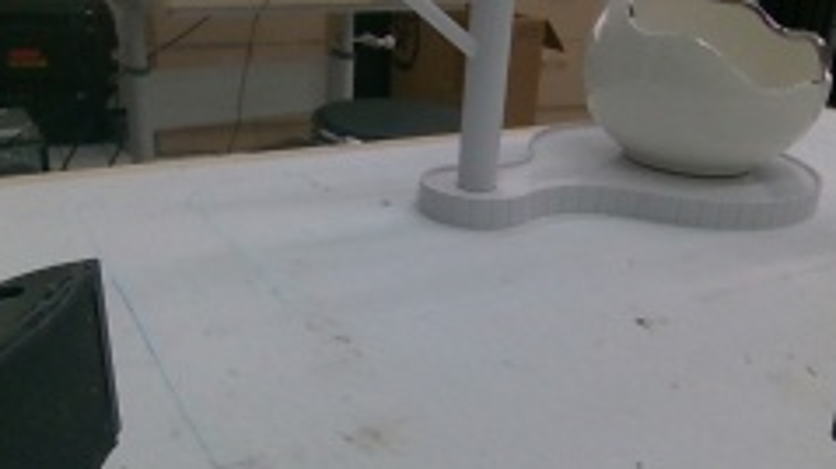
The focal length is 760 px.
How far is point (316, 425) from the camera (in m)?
0.22
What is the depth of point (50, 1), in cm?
247.0
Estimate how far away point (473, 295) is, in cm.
30.5
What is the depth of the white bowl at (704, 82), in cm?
40.8
